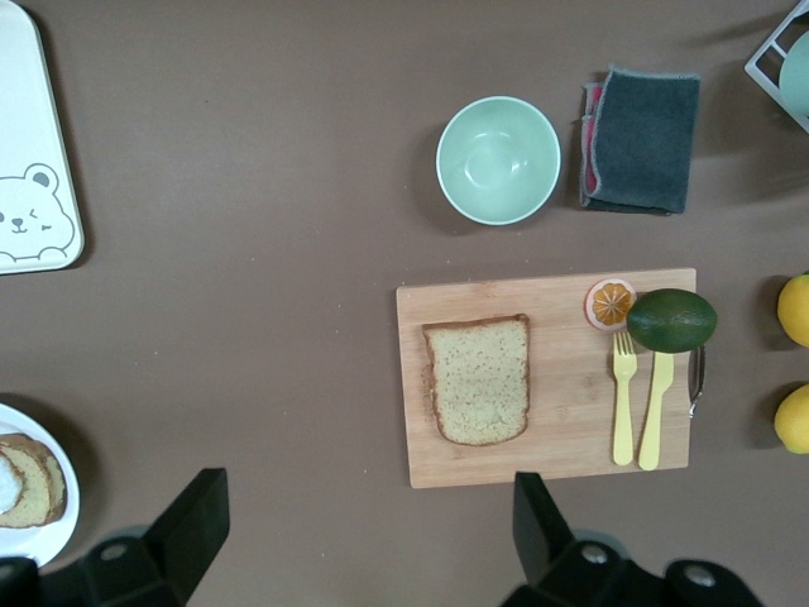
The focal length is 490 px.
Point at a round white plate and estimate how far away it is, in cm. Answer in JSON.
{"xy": [41, 544], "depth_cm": 56.8}
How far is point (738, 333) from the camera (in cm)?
55.5
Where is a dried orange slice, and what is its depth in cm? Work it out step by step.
Position in the image: (611, 297)
Endpoints: (598, 328), (619, 278)
Size in pixels = √((619 - 598)² + (328 - 278)²) = 54 px
Physical size ≈ 5.8 cm
Distance = focal length × physical size / size in pixels = 490 × 5.8 / 54 = 52.6 cm
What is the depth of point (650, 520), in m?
0.597
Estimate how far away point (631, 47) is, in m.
0.500
